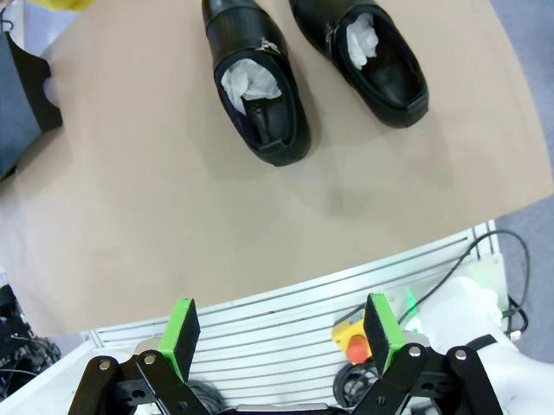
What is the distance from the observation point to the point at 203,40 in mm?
393

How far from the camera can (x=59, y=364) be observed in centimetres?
140.6

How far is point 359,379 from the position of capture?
563 mm

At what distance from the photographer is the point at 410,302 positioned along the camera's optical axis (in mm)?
514

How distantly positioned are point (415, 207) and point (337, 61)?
202 millimetres

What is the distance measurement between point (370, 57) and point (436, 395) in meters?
0.317

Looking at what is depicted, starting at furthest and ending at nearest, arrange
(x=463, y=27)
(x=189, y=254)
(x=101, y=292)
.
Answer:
(x=101, y=292) → (x=189, y=254) → (x=463, y=27)

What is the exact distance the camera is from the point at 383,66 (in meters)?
0.298

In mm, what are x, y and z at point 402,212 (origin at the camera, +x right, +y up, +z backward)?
(161, 3, -380)

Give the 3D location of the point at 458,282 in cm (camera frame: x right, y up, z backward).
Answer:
(31.6, -11.8, -47.6)

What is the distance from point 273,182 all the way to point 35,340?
9.571 feet

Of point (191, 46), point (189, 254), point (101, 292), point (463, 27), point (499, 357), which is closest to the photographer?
point (499, 357)

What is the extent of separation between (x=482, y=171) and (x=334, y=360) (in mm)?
462

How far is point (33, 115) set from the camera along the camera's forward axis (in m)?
0.413

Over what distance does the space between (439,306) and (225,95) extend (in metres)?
0.462

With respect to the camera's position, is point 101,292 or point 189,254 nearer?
point 189,254

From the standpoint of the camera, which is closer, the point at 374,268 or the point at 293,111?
the point at 293,111

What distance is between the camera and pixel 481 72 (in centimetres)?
31.6

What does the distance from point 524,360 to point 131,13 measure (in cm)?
75.7

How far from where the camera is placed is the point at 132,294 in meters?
0.513

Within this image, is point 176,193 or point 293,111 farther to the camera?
point 176,193

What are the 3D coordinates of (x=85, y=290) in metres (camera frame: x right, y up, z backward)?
(-0.392, -0.155, -0.547)

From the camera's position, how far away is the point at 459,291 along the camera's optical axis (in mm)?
463
